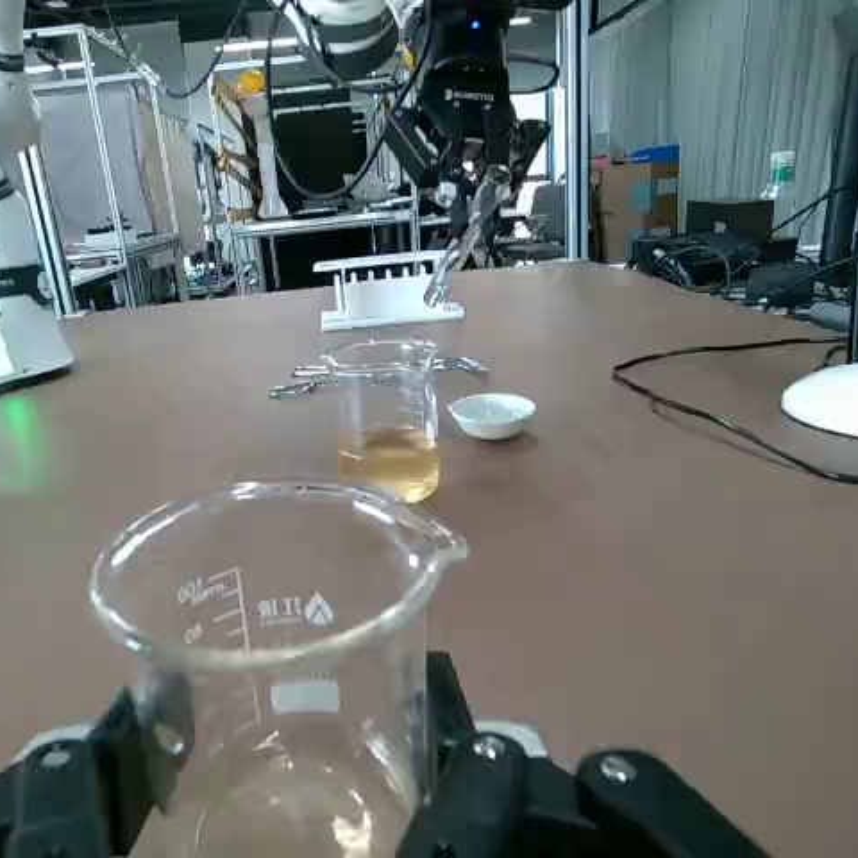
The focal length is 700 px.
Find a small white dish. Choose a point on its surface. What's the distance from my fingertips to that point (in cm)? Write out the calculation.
Where the fingertips would meet: pixel (302, 674), depth ≈ 15.6 cm
Small white dish: pixel (487, 415), depth ≈ 55.5 cm
Forward = object depth - fingertip depth = 55.5 - 15.6 = 39.9 cm
Right of the fingertips ≈ 12.6 cm
Down from the fingertips ≈ -6.8 cm
Straight-line distance = √(forward² + right² + down²) = √(39.9² + 12.6² + (-6.8)²) = 42.4 cm
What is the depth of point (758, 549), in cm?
36.7
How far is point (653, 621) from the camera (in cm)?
31.9
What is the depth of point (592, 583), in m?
0.354
